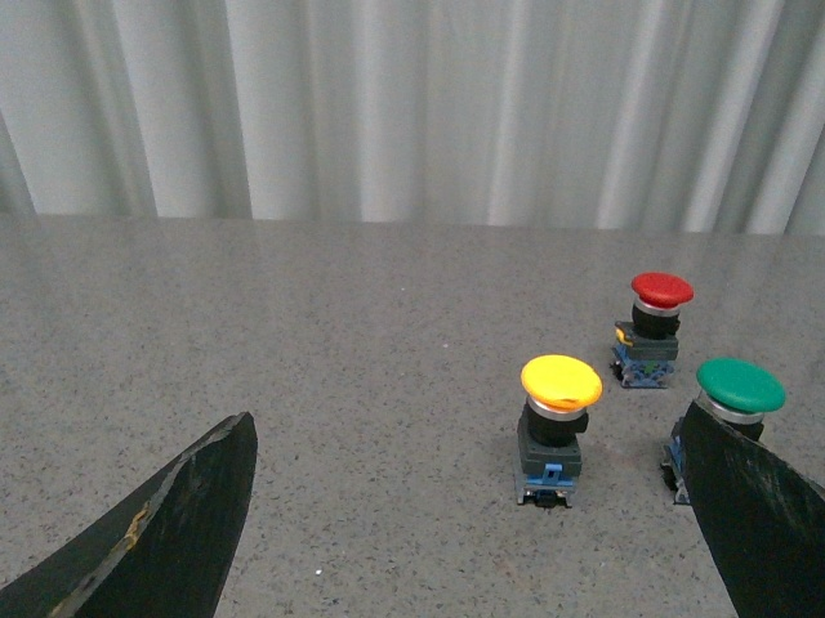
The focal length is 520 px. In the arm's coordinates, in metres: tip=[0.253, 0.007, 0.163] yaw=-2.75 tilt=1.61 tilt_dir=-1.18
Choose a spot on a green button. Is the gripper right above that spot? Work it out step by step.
Green button: at (740, 385)
Where the gripper would land: below the picture
Offset right in the picture ≈ 0.149 m
Offset up in the picture ≈ 0.119 m
Picture right, in the arm's axes = (cos(yaw), sin(yaw)) = (cos(-2.75), sin(-2.75)) = (-0.924, -0.382)
Picture up, in the arm's axes = (-sin(yaw), cos(yaw)) = (0.382, -0.924)
Move = offset right × picture right + offset up × picture up = 0.149 × (-0.924, -0.382) + 0.119 × (0.382, -0.924) = (-0.092, -0.167) m
Target = tip + move = (0.253, 0.007) + (-0.092, -0.167) = (0.161, -0.160) m
Length of the move = √((-0.092)² + (-0.167)²) = 0.191 m
Lined up (within 0.02 m)? 0.191 ≥ 0.02, so no
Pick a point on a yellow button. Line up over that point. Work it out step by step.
Yellow button: at (562, 383)
Where the gripper would land: below the picture
Offset right in the picture ≈ 0.065 m
Offset up in the picture ≈ 0.123 m
Picture right, in the arm's axes = (cos(yaw), sin(yaw)) = (cos(-2.75), sin(-2.75)) = (-0.924, -0.382)
Picture up, in the arm's axes = (-sin(yaw), cos(yaw)) = (0.382, -0.924)
Move = offset right × picture right + offset up × picture up = 0.065 × (-0.924, -0.382) + 0.123 × (0.382, -0.924) = (-0.013, -0.138) m
Target = tip + move = (0.253, 0.007) + (-0.013, -0.138) = (0.240, -0.131) m
Length of the move = √((-0.013)² + (-0.138)²) = 0.139 m
Lined up before the move (within 0.02 m)? 0.139 ≥ 0.02, so no
